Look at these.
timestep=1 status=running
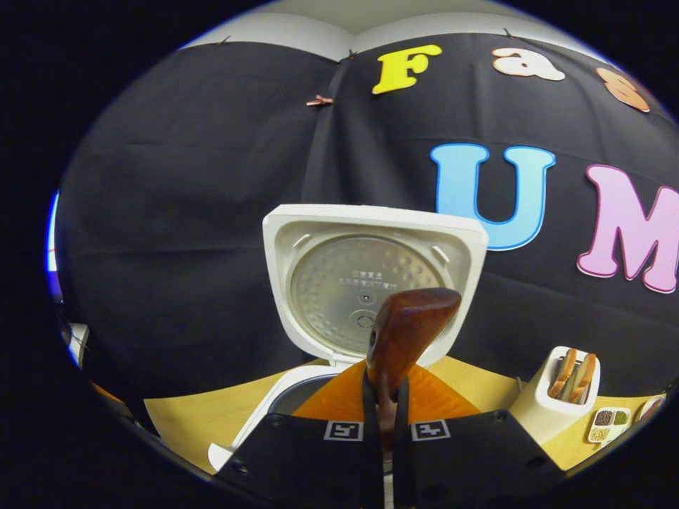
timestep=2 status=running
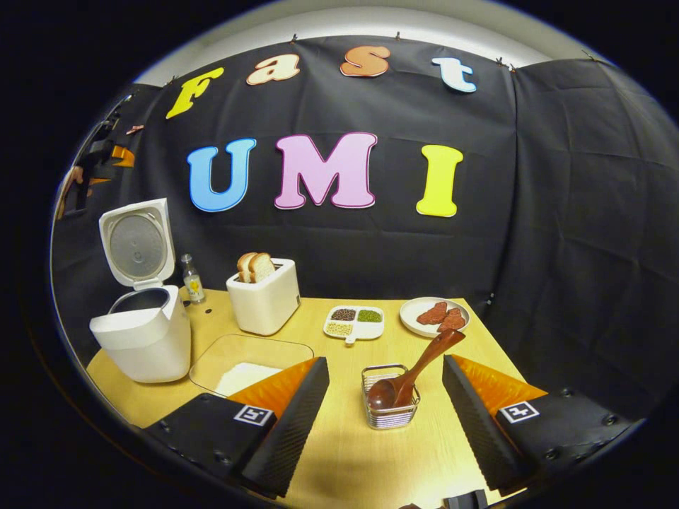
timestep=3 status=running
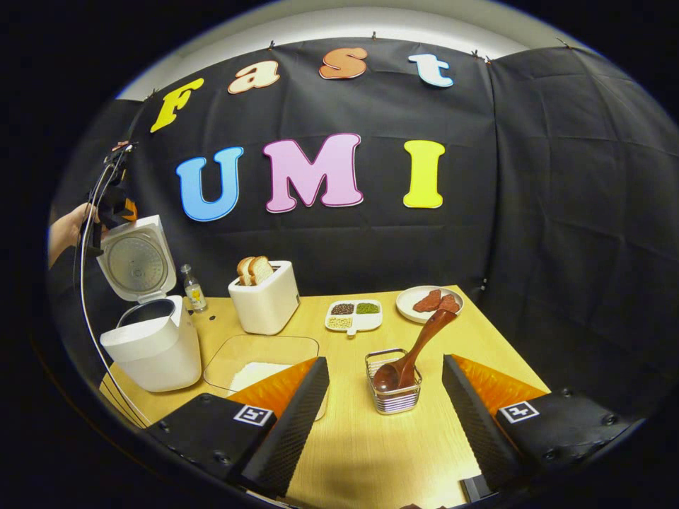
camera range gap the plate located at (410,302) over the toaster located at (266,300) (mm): 100
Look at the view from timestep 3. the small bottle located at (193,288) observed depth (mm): 660
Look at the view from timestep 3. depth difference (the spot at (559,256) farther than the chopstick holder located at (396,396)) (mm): 245
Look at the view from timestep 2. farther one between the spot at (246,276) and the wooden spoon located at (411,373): spot at (246,276)
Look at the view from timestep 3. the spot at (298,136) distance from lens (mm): 684
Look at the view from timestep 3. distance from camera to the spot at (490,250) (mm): 841
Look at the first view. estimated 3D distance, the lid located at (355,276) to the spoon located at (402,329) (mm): 167
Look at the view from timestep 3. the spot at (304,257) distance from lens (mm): 823
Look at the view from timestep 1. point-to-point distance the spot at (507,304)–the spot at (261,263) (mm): 913
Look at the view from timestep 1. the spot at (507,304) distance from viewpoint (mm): 408
